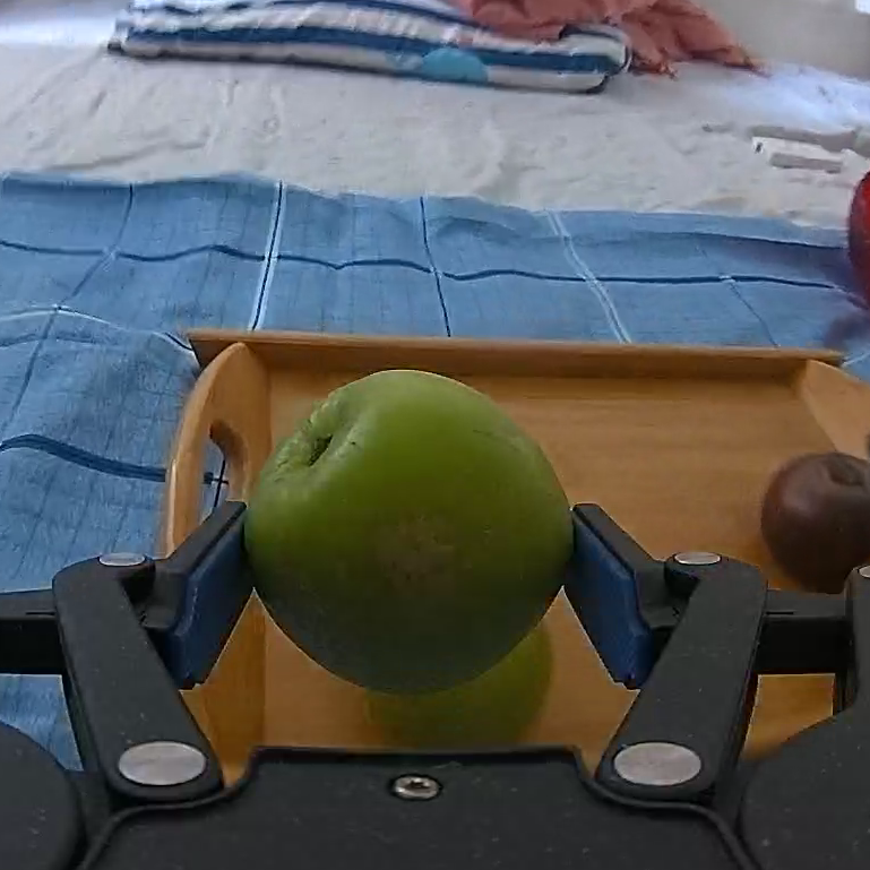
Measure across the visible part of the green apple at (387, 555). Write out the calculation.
True size ~ 5.0 cm
Edge pixels: (299, 647), (515, 424)
Size in pixels = sqrt((515 - 299)**2 + (647 - 424)**2) = 310 px
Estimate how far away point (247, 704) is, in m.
0.247
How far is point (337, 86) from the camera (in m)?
0.993
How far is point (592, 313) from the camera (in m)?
0.524
